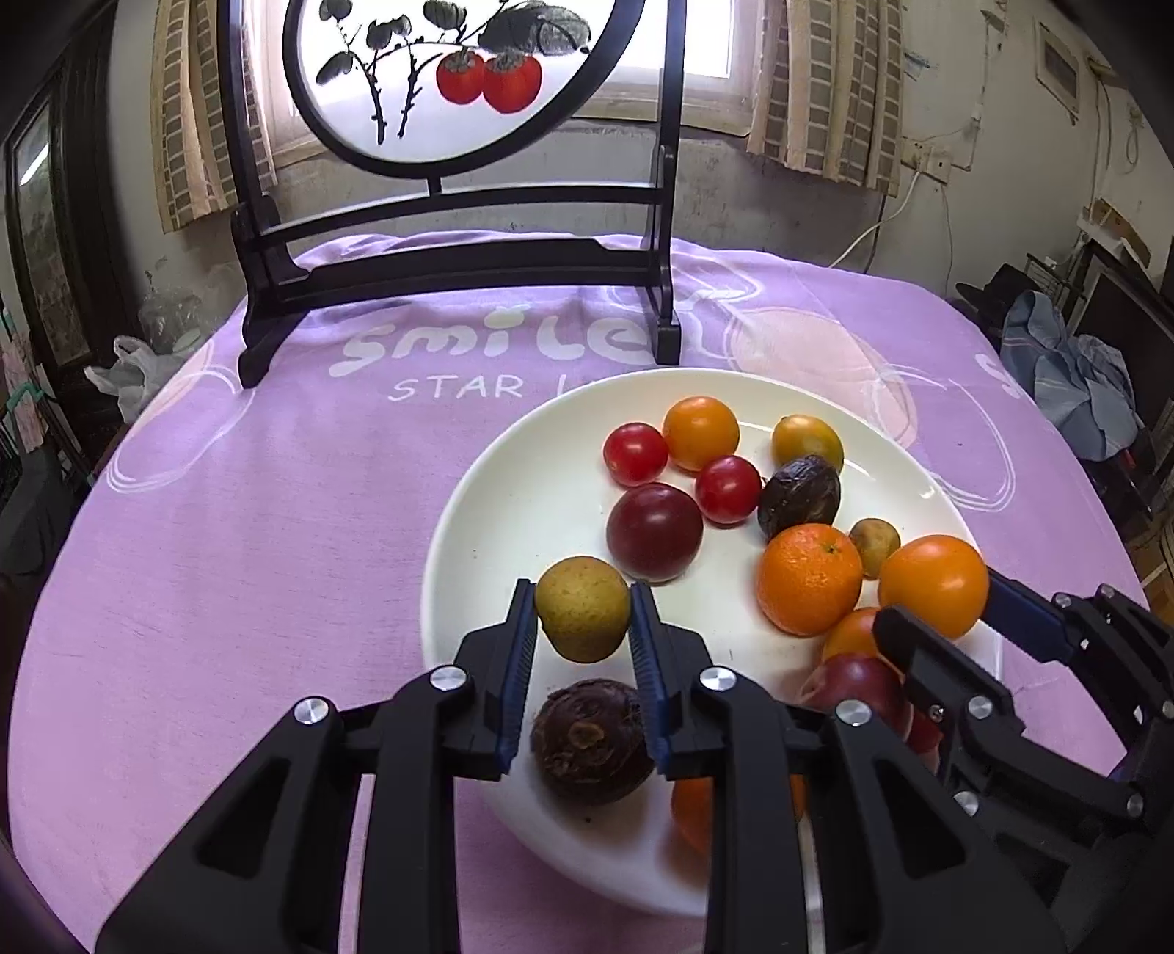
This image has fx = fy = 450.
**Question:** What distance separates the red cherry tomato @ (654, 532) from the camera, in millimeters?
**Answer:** 167 mm

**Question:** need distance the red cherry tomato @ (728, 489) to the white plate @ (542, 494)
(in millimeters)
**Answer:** 83 mm

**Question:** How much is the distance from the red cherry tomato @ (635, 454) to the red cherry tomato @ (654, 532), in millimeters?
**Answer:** 50 mm

